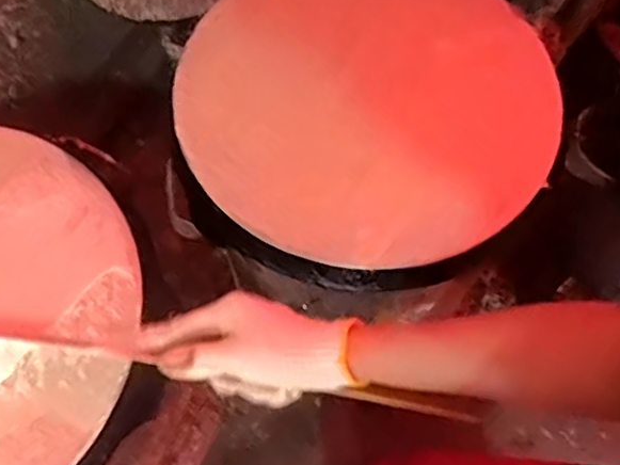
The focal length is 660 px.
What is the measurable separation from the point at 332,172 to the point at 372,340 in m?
0.22

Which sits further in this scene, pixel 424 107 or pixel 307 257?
pixel 424 107

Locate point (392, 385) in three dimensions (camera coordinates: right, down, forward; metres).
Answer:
(0.058, 0.107, 0.460)

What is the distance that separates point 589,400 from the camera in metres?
0.40

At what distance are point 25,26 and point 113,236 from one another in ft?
2.82

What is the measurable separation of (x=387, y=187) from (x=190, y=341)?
0.24 m

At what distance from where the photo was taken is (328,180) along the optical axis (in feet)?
2.02

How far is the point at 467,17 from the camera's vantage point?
2.251 feet

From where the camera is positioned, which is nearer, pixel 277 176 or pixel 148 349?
pixel 148 349

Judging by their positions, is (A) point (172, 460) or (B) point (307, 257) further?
(A) point (172, 460)

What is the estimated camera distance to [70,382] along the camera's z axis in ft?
1.75

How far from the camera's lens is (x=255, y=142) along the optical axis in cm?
62.7

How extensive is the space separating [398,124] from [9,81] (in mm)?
943

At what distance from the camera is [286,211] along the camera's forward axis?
598mm

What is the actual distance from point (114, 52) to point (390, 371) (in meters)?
1.36

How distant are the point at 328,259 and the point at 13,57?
96.9 centimetres

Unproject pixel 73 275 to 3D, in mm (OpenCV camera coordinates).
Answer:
(-204, 37, 568)

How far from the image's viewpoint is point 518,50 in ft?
2.19

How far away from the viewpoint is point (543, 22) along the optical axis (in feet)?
3.76

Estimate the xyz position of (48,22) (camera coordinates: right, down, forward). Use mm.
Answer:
(-513, -412, 1301)

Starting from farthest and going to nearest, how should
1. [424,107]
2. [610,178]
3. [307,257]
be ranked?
[610,178] > [424,107] > [307,257]

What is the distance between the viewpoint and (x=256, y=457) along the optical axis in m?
1.25

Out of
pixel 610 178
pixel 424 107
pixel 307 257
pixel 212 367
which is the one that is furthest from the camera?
pixel 610 178
